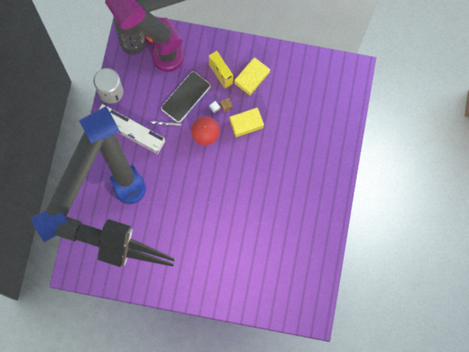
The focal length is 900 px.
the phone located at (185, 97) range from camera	2.65 metres
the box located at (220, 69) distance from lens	2.59 metres
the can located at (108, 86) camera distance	2.54 metres
